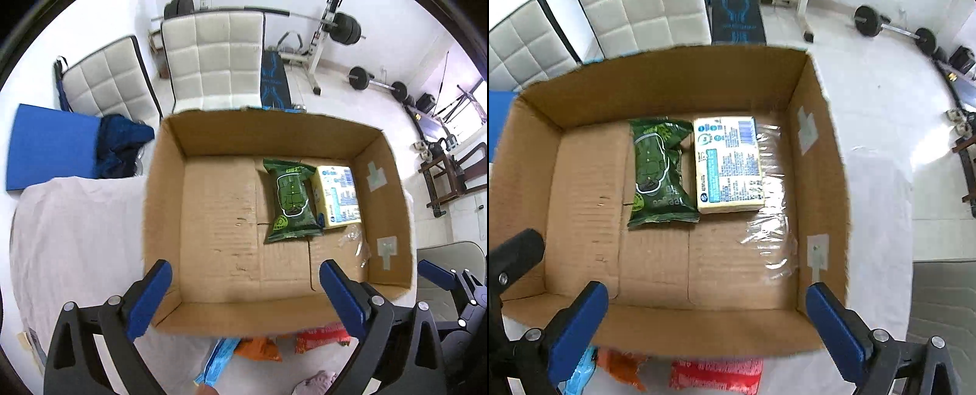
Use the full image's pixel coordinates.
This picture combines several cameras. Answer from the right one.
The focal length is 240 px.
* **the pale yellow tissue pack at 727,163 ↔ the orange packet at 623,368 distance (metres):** 0.25
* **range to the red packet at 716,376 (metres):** 0.20
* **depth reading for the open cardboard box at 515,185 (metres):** 0.19
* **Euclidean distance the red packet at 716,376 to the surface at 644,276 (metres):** 0.14
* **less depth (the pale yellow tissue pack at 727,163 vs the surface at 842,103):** pale yellow tissue pack at 727,163
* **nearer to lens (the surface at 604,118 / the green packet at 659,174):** green packet at 659,174
